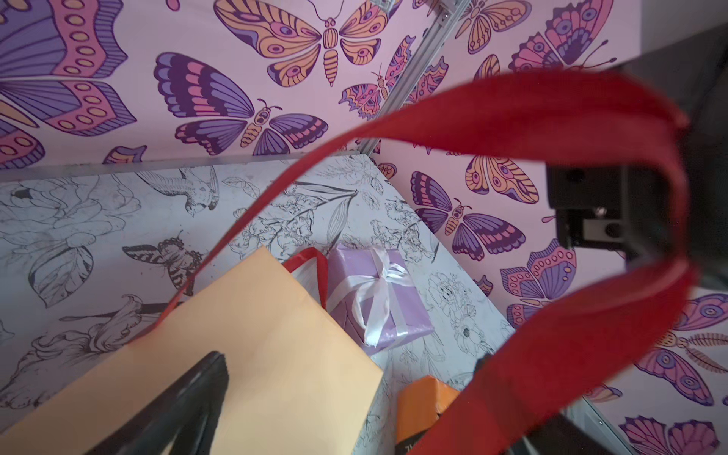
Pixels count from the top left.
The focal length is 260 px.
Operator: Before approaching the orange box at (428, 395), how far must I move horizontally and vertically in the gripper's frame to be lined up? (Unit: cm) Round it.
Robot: right by 10 cm, down by 23 cm
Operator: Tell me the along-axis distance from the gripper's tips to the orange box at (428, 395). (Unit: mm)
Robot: about 129 mm
